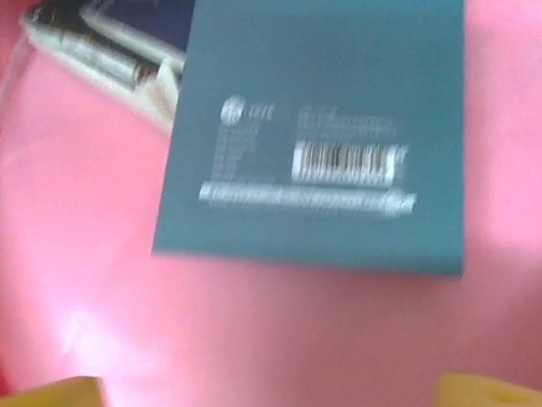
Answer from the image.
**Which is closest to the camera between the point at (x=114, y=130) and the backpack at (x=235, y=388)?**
It's the backpack at (x=235, y=388).

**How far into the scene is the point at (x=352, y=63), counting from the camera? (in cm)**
Maybe 16.0cm.

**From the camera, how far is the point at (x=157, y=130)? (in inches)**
8.0in.

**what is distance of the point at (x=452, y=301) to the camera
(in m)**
That's 0.149m.

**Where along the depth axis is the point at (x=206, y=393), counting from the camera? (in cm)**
Depth: 15.1cm.

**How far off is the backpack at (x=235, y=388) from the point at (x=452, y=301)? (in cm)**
My estimate is 7.1cm.

